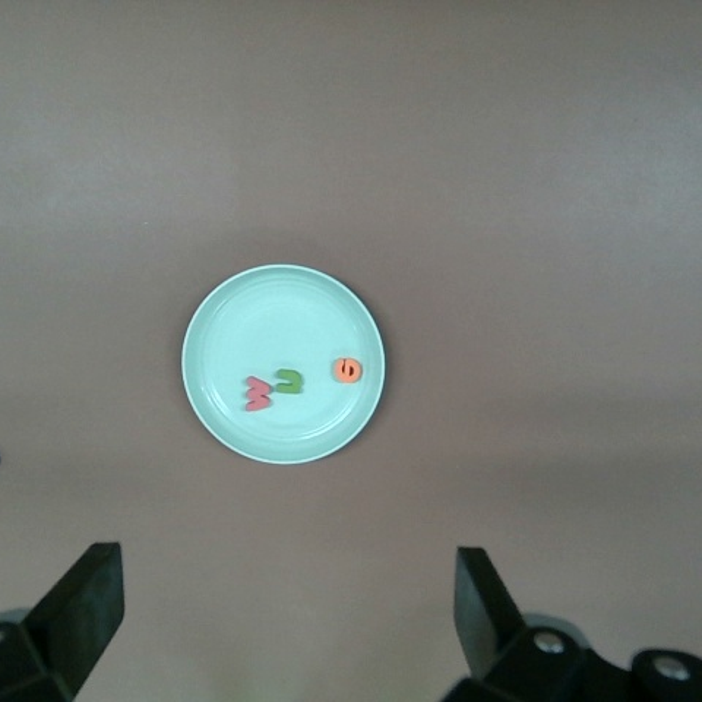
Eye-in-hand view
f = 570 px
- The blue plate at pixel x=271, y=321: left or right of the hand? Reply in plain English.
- To reach the blue plate at pixel x=271, y=321, the hand has to go left.
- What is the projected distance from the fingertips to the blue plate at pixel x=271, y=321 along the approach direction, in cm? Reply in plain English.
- In the gripper's forward direction, the gap from the tips to the blue plate at pixel x=271, y=321 measures 41.0 cm.
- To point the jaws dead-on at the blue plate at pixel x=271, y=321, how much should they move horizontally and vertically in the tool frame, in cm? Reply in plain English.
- The sideways and vertical offset from the gripper's axis to the blue plate at pixel x=271, y=321 is 4.5 cm to the left and 4.5 cm up.
